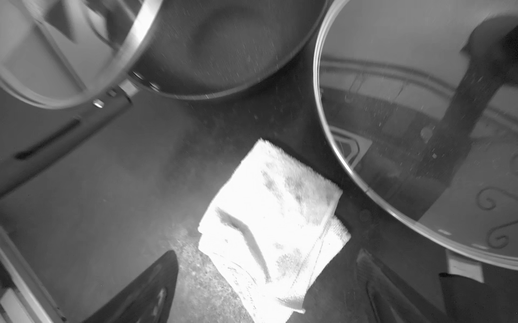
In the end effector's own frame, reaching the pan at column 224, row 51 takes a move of 3 inches to the left, 4 inches up and 11 inches forward.
